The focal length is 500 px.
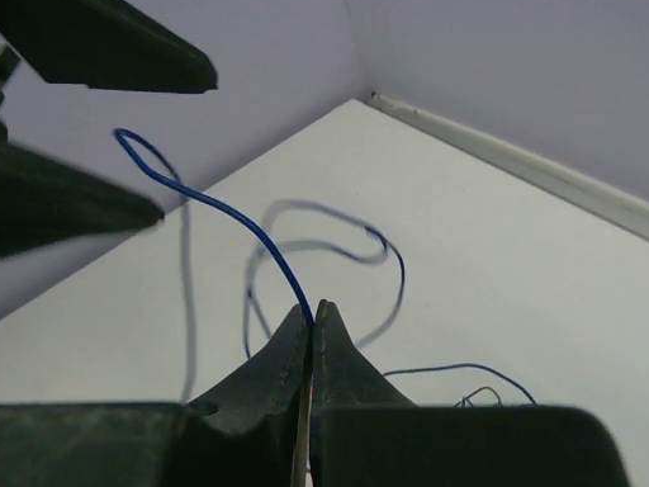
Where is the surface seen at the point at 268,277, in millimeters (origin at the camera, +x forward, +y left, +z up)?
(556, 62, -37)

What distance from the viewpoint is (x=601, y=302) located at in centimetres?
40.9

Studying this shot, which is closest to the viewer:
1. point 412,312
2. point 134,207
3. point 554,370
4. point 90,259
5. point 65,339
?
point 134,207

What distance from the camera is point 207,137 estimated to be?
0.71 metres

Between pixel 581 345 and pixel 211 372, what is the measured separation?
1.084ft

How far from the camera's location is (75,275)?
677mm

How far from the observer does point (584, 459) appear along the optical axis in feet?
0.10

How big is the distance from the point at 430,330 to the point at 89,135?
1.576 ft

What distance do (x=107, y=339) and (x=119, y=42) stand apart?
48.0 cm

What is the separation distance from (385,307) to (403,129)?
30.1cm

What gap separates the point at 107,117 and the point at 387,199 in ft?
1.19

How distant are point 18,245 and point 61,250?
23.03 inches

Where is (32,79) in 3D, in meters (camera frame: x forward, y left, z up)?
(0.571, 0.331, 0.186)

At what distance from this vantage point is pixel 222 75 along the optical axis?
68.1cm

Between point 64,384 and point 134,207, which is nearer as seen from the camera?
point 134,207

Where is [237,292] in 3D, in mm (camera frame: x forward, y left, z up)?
(554, 95, -54)

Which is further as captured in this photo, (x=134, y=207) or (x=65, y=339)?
(x=65, y=339)

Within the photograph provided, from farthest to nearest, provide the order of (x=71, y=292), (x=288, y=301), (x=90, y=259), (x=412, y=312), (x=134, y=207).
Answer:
(x=90, y=259) > (x=71, y=292) > (x=288, y=301) > (x=412, y=312) > (x=134, y=207)

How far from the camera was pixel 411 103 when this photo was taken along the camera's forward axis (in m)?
0.73

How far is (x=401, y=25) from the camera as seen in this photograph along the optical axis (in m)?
0.64

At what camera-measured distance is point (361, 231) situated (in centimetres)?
56.2

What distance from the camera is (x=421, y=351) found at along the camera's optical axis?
43.0 centimetres
